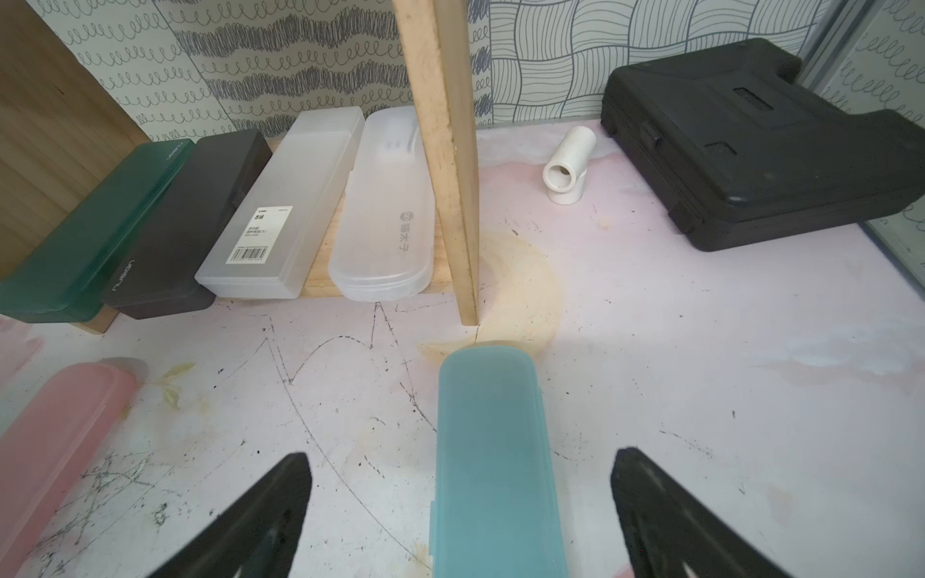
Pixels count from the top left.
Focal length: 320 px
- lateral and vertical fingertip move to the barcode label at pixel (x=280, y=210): Left by 14.7 cm and up by 2.0 cm
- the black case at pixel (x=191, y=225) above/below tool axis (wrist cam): Up by 0.8 cm
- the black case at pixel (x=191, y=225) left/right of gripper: Left
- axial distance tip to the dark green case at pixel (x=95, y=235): 19.7 cm
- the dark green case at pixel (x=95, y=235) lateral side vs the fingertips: Left
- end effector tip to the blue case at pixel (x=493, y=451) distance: 13.2 cm
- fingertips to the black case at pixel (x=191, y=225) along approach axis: 19.3 cm
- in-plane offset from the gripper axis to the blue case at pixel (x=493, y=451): Right by 2.2 cm and down by 10.0 cm
